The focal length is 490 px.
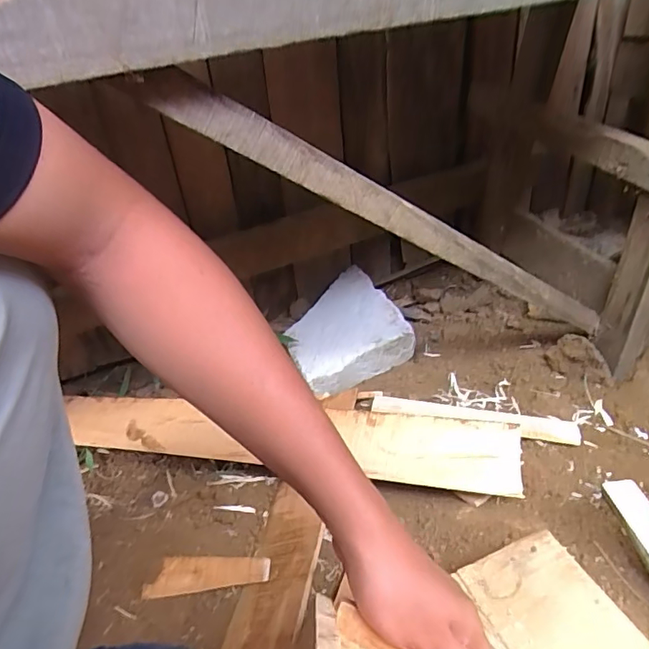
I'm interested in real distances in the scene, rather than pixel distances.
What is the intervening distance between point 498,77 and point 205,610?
868mm

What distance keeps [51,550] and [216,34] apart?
392mm

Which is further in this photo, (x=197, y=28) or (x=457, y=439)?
(x=457, y=439)

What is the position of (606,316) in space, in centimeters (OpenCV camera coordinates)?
(42.8, -1.2, 75.5)

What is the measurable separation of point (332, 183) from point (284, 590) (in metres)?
0.41

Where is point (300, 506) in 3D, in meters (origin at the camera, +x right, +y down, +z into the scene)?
(-0.030, 0.230, 0.617)

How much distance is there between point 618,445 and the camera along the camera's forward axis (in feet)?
2.13

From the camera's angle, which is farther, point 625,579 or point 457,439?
point 457,439

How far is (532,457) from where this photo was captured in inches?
25.60

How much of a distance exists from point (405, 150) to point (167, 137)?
0.51 m

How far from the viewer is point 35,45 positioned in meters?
0.29

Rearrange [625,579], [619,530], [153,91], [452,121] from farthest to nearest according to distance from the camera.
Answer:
[452,121] → [619,530] → [625,579] → [153,91]

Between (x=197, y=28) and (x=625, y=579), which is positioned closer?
(x=197, y=28)

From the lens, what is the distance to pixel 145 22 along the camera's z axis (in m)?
0.32

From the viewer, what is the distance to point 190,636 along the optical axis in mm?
528

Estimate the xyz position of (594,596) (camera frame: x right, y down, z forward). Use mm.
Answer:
(205, 207, 374)

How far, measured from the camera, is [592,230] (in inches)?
39.40

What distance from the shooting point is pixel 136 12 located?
1.030 feet

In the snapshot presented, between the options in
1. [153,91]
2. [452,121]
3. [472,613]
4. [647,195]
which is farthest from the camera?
[452,121]

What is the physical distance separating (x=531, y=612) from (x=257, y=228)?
70.0 cm

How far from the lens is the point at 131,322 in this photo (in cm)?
30.1

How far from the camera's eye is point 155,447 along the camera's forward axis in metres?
0.69

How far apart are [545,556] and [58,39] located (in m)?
0.51
